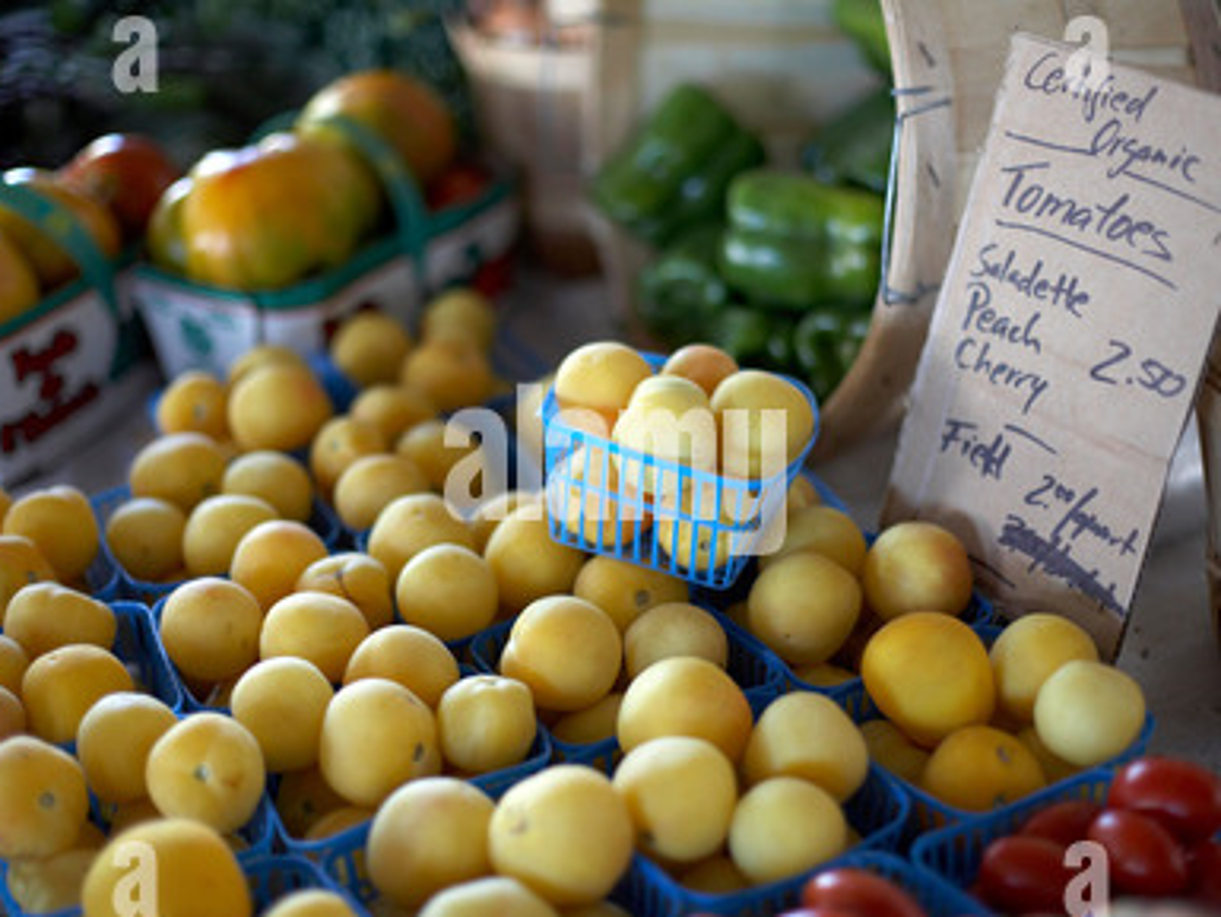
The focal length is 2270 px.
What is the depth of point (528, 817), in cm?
80.9
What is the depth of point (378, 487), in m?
1.069
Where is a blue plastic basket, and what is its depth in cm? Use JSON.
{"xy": [1006, 820], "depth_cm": 85.1}
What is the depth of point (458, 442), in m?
1.117
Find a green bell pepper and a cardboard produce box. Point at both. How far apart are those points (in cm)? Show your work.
Green bell pepper: pixel (800, 242), depth ≈ 123.5 cm
Cardboard produce box: pixel (331, 293), depth ≈ 126.8 cm
Gap across the image ≈ 26.1 cm
Depth gap = 126.8 - 123.5 = 3.3 cm
Straight-line distance = sqrt(gap across the image^2 + depth gap^2) = sqrt(26.1^2 + 3.3^2) = 26.3 cm
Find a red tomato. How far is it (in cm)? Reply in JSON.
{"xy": [870, 905], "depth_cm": 77.0}
